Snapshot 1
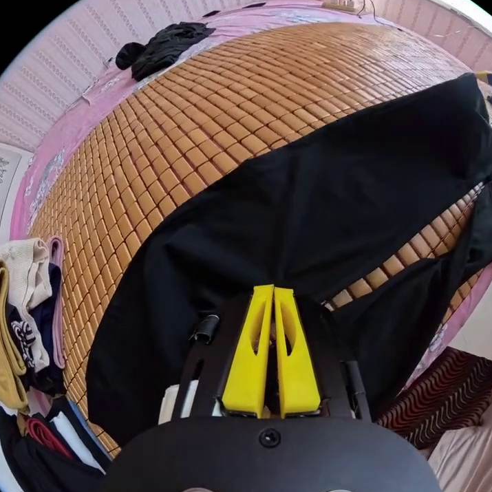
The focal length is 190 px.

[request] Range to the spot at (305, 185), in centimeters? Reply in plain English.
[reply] The camera is 22.1 cm from the spot at (305, 185).
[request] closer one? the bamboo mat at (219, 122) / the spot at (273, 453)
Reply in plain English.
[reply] The spot at (273, 453) is nearer.
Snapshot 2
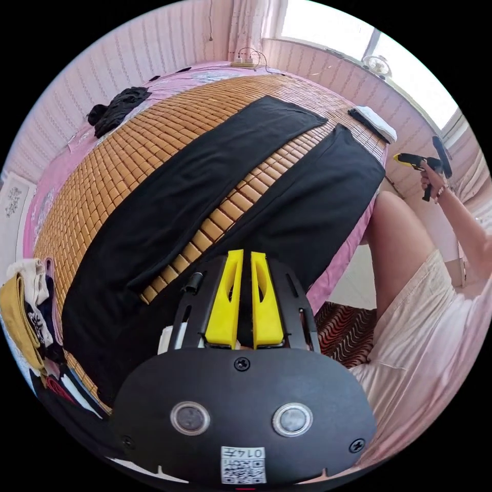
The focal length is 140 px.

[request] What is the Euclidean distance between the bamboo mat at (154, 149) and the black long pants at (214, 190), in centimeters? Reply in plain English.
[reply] Looks like 24.2 cm.
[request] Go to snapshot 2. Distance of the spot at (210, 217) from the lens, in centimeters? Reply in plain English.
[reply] Somewhere near 23.1 cm.
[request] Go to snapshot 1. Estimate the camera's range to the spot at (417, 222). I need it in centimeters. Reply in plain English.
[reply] Somewhere near 18.1 cm.
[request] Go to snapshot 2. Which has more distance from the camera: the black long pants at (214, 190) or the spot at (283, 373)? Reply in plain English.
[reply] The black long pants at (214, 190) is deeper.
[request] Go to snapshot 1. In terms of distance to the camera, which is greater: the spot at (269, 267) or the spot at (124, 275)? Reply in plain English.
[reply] The spot at (124, 275) is the farther one.
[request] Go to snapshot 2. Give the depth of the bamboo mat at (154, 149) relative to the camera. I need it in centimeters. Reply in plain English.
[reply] Close to 26.9 cm.
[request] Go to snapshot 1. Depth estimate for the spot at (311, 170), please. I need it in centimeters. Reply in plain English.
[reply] That's 22.6 cm.
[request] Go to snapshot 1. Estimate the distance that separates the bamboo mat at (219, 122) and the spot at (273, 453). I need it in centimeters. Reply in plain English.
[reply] About 37.3 cm.
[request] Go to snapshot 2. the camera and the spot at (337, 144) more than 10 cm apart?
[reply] Yes
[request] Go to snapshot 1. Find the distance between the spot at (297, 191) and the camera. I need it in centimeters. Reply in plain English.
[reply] Looks like 21.9 cm.
